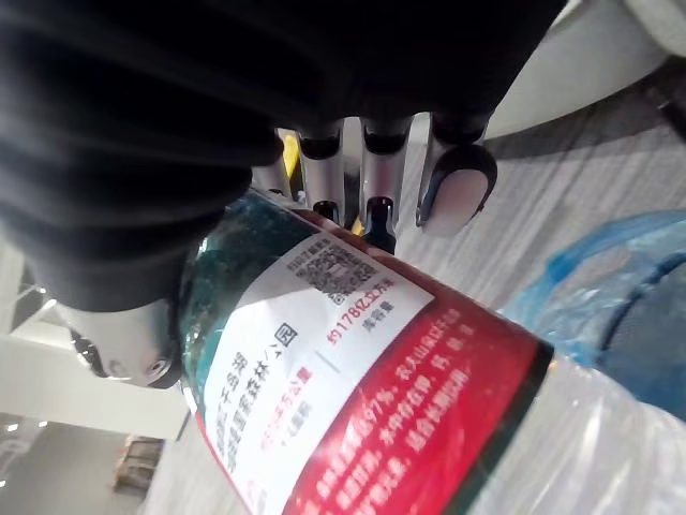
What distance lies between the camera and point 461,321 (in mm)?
66

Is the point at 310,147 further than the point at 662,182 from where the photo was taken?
No

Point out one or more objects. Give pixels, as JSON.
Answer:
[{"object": "bag", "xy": [600, 269]}]

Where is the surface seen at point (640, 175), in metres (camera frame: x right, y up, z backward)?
(0.470, 0.140, -0.493)

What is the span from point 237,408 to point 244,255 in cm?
3.4

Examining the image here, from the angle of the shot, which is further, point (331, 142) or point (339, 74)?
point (331, 142)

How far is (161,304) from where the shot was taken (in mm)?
74

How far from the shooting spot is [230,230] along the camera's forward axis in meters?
0.08

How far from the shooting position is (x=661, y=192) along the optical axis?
18.11 inches

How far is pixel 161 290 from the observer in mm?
71

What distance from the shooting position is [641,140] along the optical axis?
507mm

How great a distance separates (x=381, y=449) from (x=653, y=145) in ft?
2.24

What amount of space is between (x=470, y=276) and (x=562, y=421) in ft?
2.44

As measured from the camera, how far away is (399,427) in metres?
0.06

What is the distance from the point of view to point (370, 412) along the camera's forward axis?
0.06 m

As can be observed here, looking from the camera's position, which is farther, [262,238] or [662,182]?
[662,182]

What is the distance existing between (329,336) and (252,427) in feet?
0.08

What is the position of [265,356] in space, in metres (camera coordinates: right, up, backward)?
(-0.014, -0.019, -0.067)
